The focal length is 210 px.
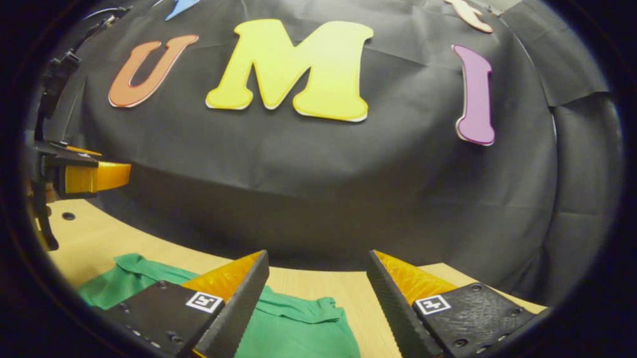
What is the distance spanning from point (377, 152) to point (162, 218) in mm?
507

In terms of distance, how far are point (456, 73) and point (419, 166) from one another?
304mm

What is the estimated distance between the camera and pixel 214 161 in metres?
0.356

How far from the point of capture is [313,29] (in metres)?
0.359

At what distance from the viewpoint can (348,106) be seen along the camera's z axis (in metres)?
0.360

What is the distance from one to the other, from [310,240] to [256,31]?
0.575 m

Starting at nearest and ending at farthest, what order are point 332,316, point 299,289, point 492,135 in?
point 332,316 < point 299,289 < point 492,135

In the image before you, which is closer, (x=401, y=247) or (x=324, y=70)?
(x=324, y=70)

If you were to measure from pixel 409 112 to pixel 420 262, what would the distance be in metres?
0.395

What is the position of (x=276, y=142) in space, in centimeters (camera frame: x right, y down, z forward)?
(-7.6, -7.6, 36.0)

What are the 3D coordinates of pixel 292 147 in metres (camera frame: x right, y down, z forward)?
(-0.048, -0.065, 0.361)

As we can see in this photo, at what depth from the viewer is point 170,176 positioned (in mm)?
350

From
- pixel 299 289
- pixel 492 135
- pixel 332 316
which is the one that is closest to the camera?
pixel 332 316

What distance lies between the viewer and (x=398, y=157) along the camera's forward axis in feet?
1.201

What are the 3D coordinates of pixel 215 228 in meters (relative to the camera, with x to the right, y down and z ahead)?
(-0.214, 0.119, 0.372)

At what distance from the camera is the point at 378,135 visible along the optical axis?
14.27 inches

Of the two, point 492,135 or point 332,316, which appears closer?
point 332,316

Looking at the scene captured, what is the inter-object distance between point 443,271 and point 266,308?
40.7 cm

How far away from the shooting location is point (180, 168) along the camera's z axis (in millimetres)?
350

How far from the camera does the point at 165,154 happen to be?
34.7cm

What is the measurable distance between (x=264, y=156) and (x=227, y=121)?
114 millimetres

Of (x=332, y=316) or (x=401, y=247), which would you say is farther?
(x=401, y=247)

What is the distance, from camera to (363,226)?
0.387 meters
